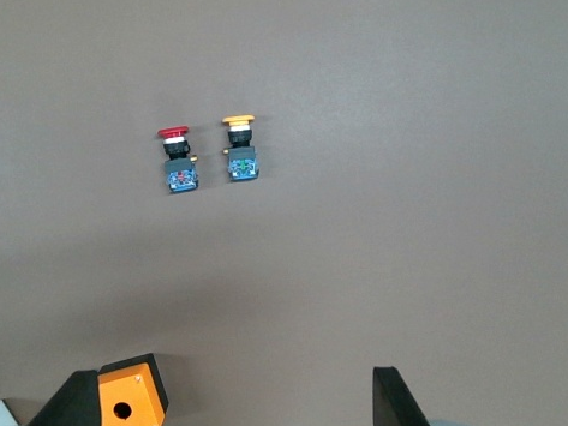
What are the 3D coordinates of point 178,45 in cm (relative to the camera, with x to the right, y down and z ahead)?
(-13.0, -20.6, 56.2)

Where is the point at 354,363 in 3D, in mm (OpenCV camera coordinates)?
(94, 201, 626)

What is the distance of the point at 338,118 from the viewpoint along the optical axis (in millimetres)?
585

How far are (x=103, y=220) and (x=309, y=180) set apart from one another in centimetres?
26.6

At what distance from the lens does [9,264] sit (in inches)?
22.94

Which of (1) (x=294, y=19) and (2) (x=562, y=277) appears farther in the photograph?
(2) (x=562, y=277)

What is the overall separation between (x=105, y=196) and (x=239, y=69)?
0.233 meters

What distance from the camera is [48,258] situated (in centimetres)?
58.5

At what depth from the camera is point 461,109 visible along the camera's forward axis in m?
0.593

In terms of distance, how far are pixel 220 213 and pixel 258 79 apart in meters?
0.173

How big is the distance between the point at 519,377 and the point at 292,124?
1.511 ft

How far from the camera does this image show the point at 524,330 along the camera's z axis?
63.4 cm

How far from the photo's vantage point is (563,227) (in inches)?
24.37

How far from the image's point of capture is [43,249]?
58.3 centimetres

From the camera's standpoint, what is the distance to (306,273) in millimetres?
607

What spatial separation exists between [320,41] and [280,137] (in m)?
0.127

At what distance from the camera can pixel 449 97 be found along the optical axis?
1.935ft

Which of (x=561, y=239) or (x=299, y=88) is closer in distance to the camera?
(x=299, y=88)

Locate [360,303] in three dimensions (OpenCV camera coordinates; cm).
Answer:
(10.1, 11.8, 61.7)

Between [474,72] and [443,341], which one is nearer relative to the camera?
[474,72]

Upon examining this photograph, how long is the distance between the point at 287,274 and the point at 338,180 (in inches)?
5.40
